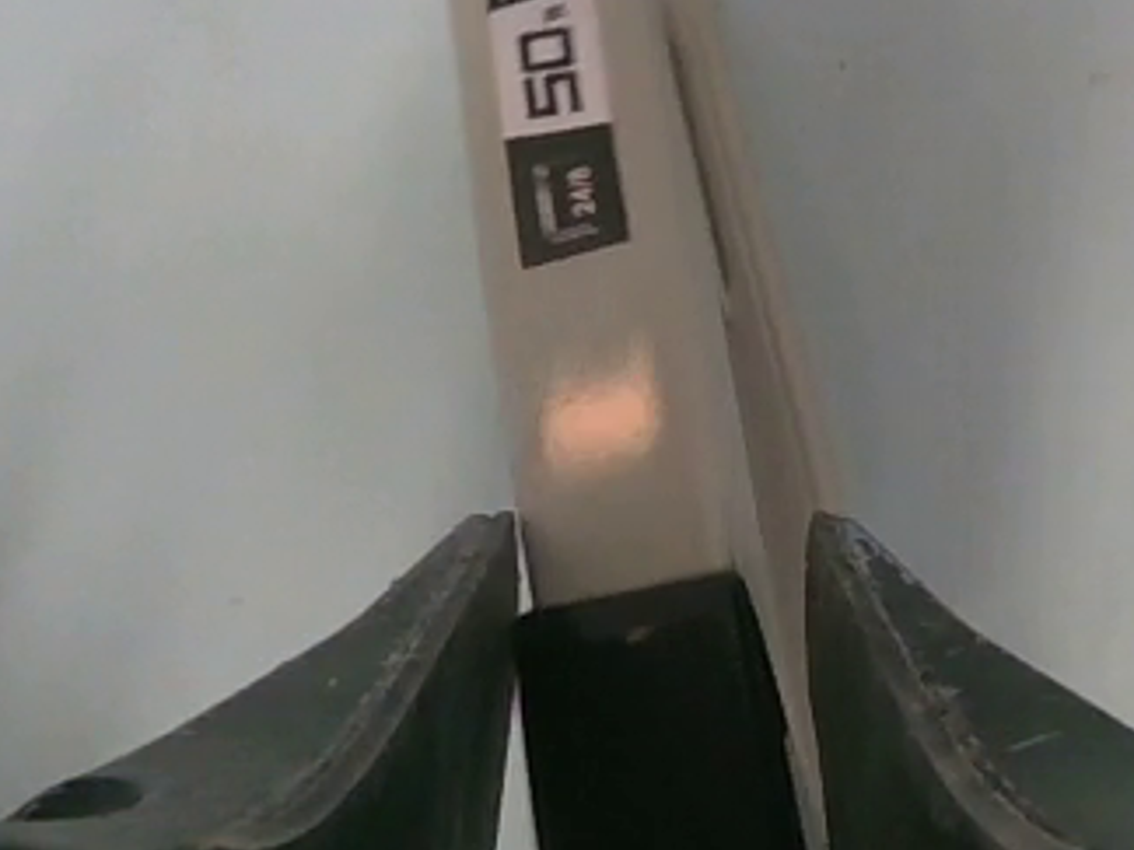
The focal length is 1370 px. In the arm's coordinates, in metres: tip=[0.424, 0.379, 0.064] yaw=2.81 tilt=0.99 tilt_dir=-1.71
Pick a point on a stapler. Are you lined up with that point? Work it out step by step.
Stapler: at (603, 313)
Where the gripper would land if it went straight down: (659, 546)
Offset right in the picture ~ -0.006 m
Offset up in the picture ~ 0.027 m
Picture right, in the arm's axes = (cos(yaw), sin(yaw)) = (cos(2.81), sin(2.81)) = (-0.946, 0.326)
Picture up, in the arm's axes = (-sin(yaw), cos(yaw)) = (-0.326, -0.946)
Move = offset right * picture right + offset up * picture up = -0.006 * (-0.946, 0.326) + 0.027 * (-0.326, -0.946) = (-0.003, -0.027) m
Target = tip + move = (0.424, 0.379) + (-0.003, -0.027) = (0.421, 0.352) m
Distance to move = sqrt((-0.003)**2 + (-0.027)**2) = 0.027 m
Lined up (within 0.02 m)? 0.027 >= 0.02, so no
